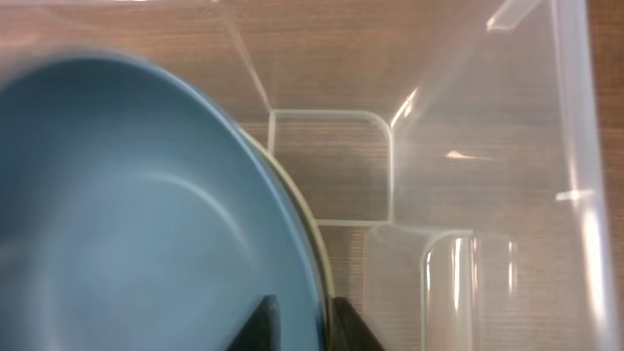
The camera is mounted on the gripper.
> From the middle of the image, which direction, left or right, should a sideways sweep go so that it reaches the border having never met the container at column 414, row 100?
Left.
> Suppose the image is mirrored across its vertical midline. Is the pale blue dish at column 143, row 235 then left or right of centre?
Right.
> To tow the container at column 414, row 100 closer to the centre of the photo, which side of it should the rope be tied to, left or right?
Left.
